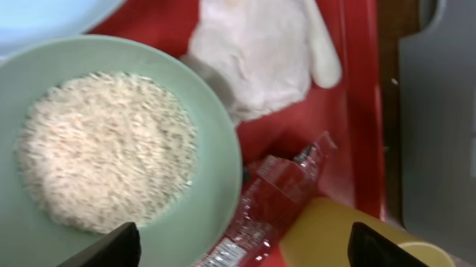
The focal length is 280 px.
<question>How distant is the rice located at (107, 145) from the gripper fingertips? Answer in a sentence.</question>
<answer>The separation between the fingertips and the rice located at (107, 145) measures 9.5 cm.</answer>
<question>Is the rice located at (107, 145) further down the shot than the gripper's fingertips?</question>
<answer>No.</answer>
